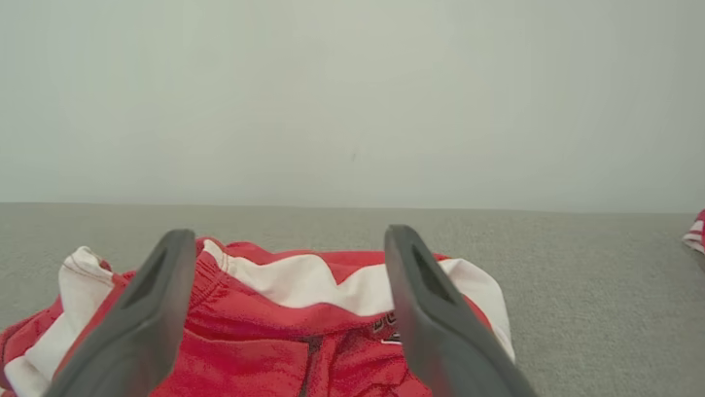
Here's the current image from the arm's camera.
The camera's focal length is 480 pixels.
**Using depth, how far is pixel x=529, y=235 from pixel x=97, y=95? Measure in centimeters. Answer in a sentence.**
distance from pixel x=529, y=235 to pixel x=97, y=95 is roughly 57.4 centimetres

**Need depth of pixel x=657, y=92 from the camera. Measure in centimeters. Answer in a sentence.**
Pixel x=657, y=92 appears at a camera distance of 52.8 centimetres.

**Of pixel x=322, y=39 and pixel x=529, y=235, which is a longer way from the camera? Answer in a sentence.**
Between pixel x=322, y=39 and pixel x=529, y=235, the more distant from the lens is pixel x=322, y=39.

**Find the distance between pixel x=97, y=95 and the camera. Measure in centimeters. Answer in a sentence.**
The photo places pixel x=97, y=95 at a depth of 63.7 centimetres.

